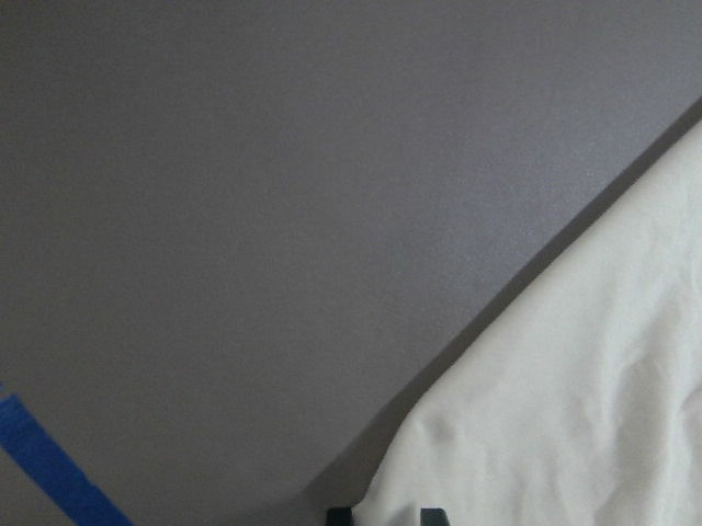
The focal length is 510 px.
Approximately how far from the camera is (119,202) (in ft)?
0.446

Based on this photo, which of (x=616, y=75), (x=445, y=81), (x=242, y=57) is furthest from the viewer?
(x=616, y=75)

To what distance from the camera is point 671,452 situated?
0.637 ft

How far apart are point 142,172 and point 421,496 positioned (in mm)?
133

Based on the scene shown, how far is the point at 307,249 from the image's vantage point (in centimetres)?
15.4

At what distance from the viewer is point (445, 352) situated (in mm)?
171

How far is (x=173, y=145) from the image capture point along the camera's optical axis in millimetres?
139

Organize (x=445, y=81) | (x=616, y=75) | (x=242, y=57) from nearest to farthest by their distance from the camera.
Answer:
(x=242, y=57) → (x=445, y=81) → (x=616, y=75)

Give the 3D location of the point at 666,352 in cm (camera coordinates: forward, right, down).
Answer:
(19.9, 12.3, 3.4)

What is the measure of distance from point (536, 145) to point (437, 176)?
0.041 metres

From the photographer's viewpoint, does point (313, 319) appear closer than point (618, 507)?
Yes

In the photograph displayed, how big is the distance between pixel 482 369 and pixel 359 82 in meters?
0.103

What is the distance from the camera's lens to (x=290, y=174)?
5.92 inches

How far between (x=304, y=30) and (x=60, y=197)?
0.268ft

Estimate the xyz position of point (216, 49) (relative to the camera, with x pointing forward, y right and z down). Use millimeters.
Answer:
(141, -37, -60)

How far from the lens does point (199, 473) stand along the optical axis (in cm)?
14.8

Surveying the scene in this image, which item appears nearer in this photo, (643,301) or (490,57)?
(490,57)

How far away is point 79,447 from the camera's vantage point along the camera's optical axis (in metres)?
0.137

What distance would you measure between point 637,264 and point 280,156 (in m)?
0.142

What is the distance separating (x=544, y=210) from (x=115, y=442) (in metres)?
0.155

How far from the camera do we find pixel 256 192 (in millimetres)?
147

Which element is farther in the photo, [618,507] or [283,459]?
[618,507]

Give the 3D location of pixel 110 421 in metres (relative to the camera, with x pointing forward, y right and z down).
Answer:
(0.139, -0.066, 0.042)
